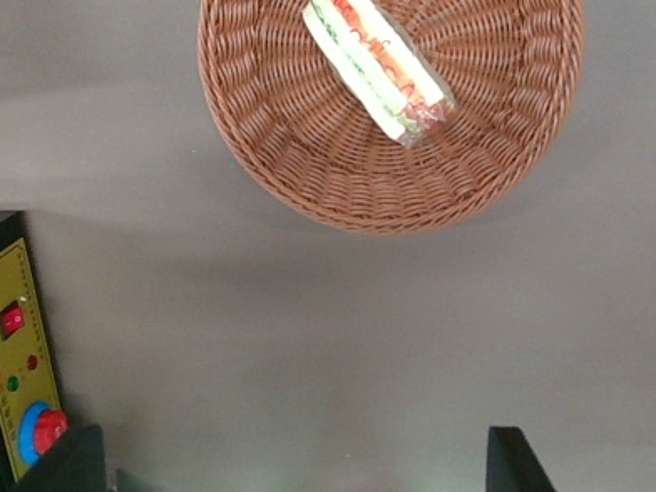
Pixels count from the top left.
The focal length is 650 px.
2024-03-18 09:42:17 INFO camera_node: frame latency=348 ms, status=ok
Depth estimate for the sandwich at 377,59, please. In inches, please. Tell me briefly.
Looks like 18.0 in.

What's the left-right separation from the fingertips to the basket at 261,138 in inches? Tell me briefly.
Roughly 2.3 in left for the basket at 261,138.

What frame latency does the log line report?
348 ms

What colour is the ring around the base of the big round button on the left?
Blue

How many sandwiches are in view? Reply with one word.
One

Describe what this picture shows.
A wrapped sandwich lies in a round woven basket on a grey surface, with part of a yellow control panel at the left edge and dark gripper fingers at the bottom.

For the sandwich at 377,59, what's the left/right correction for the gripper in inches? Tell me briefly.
Estimate: 1.3 in right.

